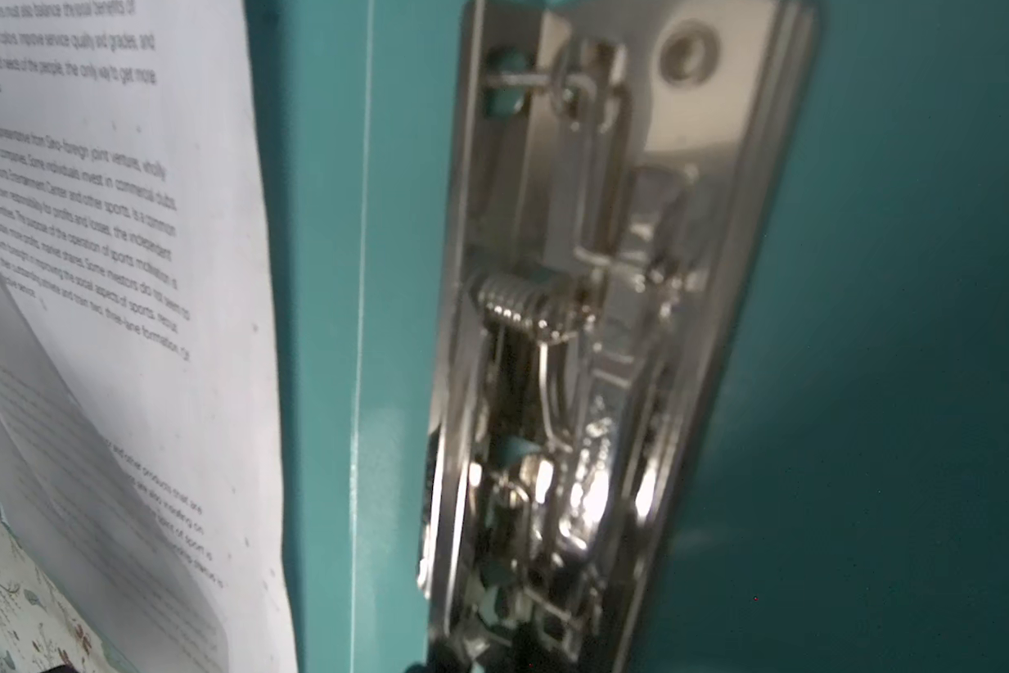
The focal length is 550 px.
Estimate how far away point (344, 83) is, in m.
0.083
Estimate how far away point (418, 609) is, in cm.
10.6
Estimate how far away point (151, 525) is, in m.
0.166
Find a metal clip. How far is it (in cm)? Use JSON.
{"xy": [629, 95], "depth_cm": 5.9}
